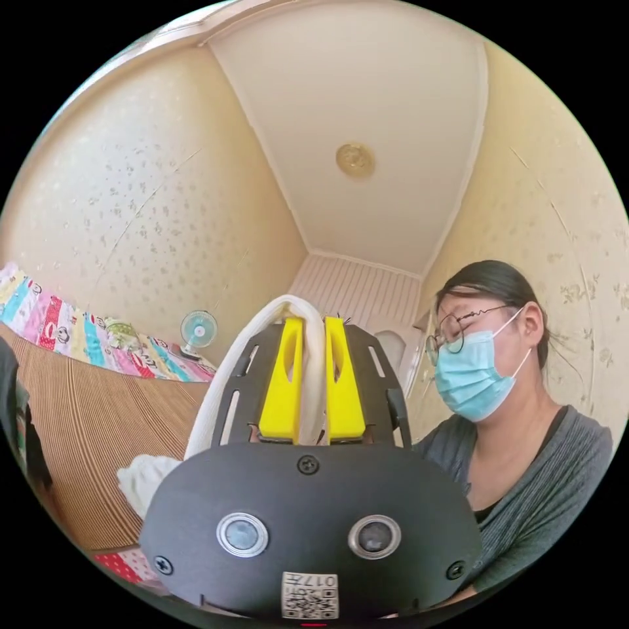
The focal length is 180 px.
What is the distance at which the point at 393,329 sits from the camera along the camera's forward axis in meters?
3.632

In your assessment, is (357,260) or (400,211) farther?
(357,260)

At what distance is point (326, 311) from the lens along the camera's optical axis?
3873 mm

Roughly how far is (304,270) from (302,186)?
2016mm

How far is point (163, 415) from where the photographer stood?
732mm

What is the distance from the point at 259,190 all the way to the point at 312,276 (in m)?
2.299

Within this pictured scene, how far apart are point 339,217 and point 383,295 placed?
74.96 inches

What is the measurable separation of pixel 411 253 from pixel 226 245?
349.0 centimetres

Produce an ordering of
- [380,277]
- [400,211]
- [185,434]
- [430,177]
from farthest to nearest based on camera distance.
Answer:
1. [380,277]
2. [400,211]
3. [430,177]
4. [185,434]

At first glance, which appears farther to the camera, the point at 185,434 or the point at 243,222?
the point at 243,222

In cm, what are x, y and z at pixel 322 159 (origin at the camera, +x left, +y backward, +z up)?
(-8.6, -213.8, 242.4)

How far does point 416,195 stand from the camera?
222.2 cm

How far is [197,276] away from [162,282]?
1.601ft

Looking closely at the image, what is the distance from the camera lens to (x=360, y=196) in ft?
8.625

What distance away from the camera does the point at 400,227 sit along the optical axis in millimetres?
2942

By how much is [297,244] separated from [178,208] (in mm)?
2786

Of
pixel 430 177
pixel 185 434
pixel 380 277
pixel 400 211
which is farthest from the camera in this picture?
pixel 380 277

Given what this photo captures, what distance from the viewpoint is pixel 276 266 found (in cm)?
355.0

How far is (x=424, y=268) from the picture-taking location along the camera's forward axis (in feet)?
12.155

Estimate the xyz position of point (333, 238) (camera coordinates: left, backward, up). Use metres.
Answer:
(-0.377, -3.874, 1.854)

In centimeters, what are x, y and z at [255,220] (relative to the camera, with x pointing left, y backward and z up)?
(98.3, -262.1, 161.9)

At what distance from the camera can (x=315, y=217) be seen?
3421mm

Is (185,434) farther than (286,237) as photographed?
No
